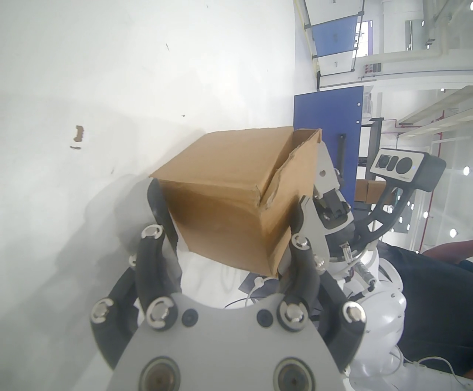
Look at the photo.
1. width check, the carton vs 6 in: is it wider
no
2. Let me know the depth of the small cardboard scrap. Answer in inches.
3.4 in
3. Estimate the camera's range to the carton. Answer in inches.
4.1 in
